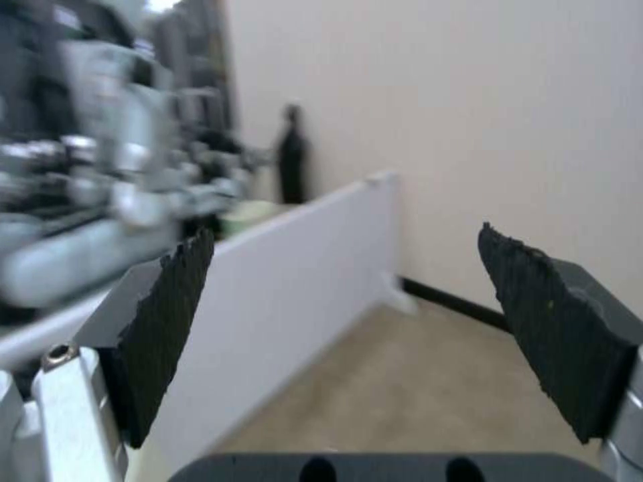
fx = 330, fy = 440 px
[INFO] the spot at x=360, y=341 camera depth (metres): 1.19
[INFO] nearer item, the spot at x=319, y=116 vs the spot at x=425, y=71: spot at x=425, y=71
[INFO] farther target (the spot at x=495, y=130, the spot at x=374, y=116): spot at x=374, y=116
[INFO] the spot at x=283, y=77 observed depth (metres): 1.74
[INFO] the spot at x=376, y=195 distance to camera (metres): 1.20
